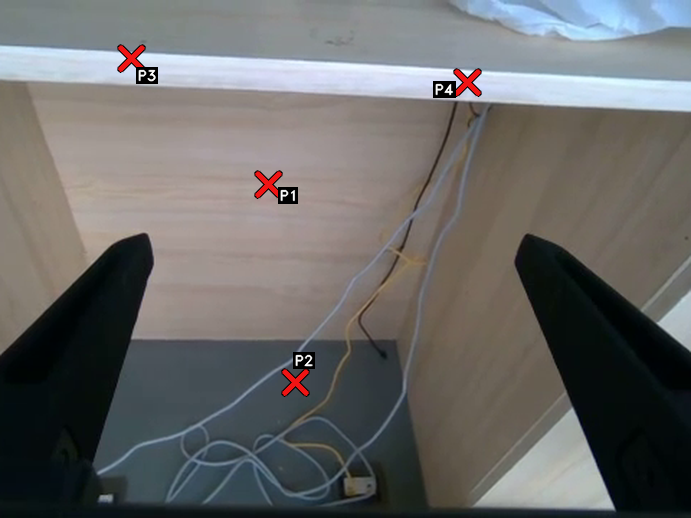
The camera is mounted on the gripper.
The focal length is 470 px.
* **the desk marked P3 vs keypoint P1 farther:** keypoint P1
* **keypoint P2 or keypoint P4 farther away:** keypoint P2
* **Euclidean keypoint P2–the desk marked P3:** 104 cm
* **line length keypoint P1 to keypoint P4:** 71 cm
